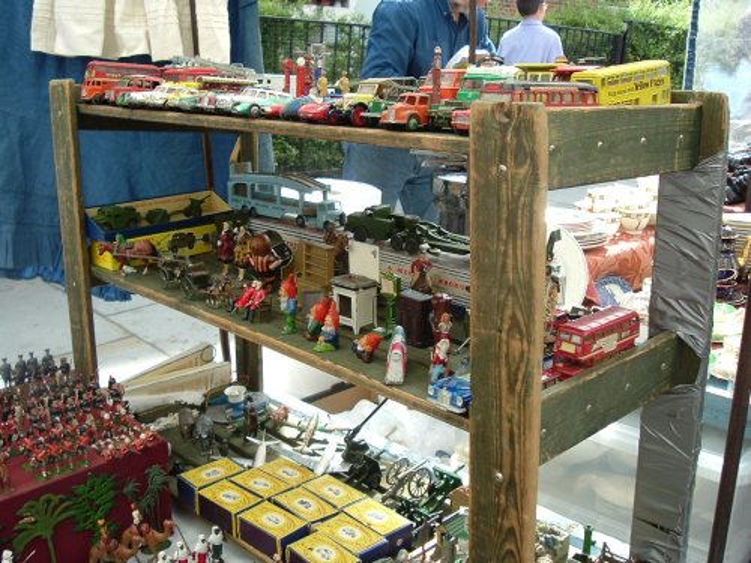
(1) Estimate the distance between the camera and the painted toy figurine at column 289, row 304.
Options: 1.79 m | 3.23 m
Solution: 1.79 m
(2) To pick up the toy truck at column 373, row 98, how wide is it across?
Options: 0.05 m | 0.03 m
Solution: 0.05 m
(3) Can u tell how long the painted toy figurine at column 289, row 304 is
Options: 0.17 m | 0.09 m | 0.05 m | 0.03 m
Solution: 0.09 m
